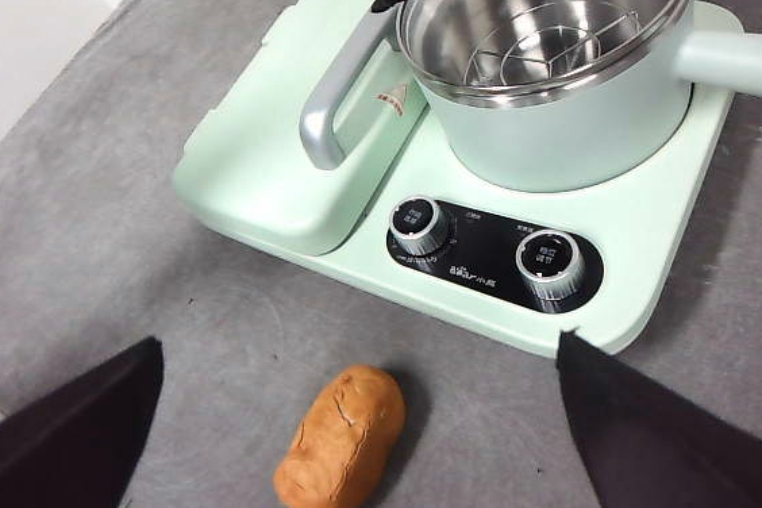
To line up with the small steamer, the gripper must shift right.
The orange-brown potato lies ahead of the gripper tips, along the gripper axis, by 17 cm.
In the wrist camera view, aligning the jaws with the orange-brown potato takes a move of 1 cm left and 17 cm down.
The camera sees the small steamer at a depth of 32 cm.
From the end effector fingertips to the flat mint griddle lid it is 32 cm.
